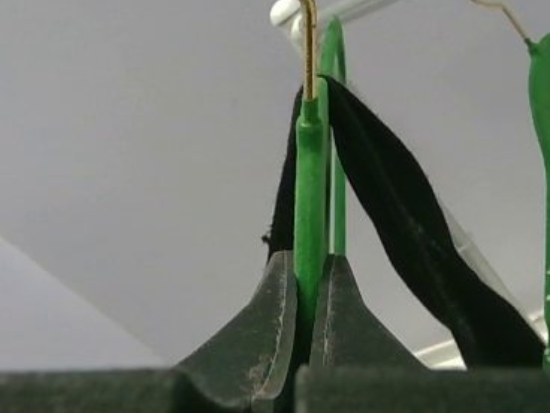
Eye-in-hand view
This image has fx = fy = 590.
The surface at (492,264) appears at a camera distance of 31.5 inches.
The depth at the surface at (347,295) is 4.4 inches.
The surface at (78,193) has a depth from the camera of 36.4 inches.
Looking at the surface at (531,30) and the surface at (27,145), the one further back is the surface at (27,145).
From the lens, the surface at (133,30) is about 28.8 inches away.
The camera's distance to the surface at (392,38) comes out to 25.6 inches.
